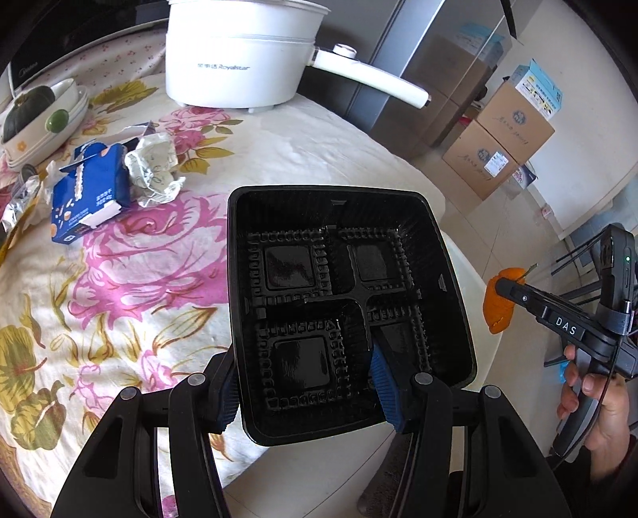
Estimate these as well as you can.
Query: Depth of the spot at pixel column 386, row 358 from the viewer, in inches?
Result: Roughly 3.4 in from the viewpoint.
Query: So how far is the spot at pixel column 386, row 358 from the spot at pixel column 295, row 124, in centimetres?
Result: About 31.7 cm.
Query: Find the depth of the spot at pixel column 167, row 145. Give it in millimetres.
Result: 156 mm or so.
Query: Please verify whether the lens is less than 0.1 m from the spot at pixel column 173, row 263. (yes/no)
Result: no
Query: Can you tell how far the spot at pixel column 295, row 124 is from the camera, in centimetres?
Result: 29.4 cm, roughly.
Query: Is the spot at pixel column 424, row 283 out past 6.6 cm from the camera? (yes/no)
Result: yes
